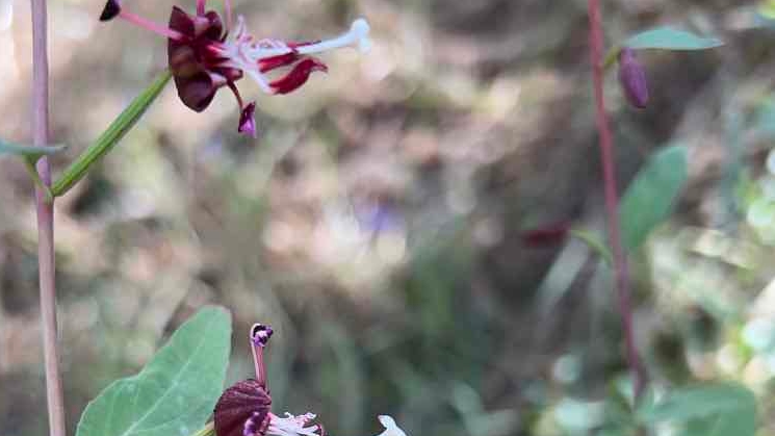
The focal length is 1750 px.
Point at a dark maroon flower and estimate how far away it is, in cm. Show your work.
Pixel: (232, 45)
Edge pixels: (102, 13), (367, 48)
Size in the image = sqrt((367 - 102)**2 + (48 - 13)**2) = 267 px
Real size ~ 2.5 cm
Distance = focal length * real size / size in the image = 1750 * 2.5 / 267 = 16.4 cm
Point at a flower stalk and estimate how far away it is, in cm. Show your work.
Pixel: (109, 135)
Edge pixels: (52, 197), (170, 73)
Size in the image = sqrt((170 - 52)**2 + (197 - 73)**2) = 171 px
Real size ~ 1.6 cm
Distance = focal length * real size / size in the image = 1750 * 1.6 / 171 = 16.4 cm
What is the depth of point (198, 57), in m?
0.165
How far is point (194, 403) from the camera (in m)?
0.182
